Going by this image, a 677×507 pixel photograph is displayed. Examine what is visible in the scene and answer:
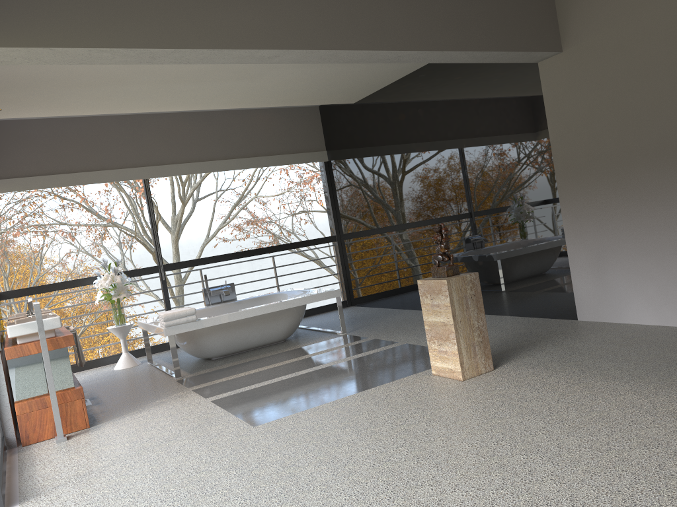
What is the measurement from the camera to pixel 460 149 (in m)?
6.18

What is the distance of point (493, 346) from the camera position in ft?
15.7

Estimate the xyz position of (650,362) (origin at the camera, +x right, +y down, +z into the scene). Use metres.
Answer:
(1.96, 0.72, 3.68)

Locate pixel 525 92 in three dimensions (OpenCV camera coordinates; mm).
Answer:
(1698, -1411, 5331)

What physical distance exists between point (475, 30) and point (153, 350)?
530 centimetres

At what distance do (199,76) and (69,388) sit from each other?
2.97 m

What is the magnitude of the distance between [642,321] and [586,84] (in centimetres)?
196

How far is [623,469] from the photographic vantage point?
2.36 metres

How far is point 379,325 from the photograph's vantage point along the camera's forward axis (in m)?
6.66

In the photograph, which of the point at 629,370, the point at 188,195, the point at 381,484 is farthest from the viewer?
the point at 188,195

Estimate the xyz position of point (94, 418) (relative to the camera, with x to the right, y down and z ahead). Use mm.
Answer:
(-1912, 1342, 4588)

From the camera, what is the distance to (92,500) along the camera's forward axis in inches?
116

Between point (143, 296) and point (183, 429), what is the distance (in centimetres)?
519

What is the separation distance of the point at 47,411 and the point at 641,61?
5.05m

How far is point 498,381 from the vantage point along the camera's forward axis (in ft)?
12.5

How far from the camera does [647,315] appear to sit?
4640 millimetres

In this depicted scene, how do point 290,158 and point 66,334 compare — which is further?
point 290,158

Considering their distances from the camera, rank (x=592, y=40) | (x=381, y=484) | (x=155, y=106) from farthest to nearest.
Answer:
(x=155, y=106) > (x=592, y=40) > (x=381, y=484)

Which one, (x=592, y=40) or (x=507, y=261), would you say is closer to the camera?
(x=592, y=40)

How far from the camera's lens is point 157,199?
9.08 m

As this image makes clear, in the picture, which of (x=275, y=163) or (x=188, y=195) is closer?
(x=275, y=163)

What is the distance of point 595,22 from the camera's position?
15.2ft

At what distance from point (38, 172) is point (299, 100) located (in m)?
3.16
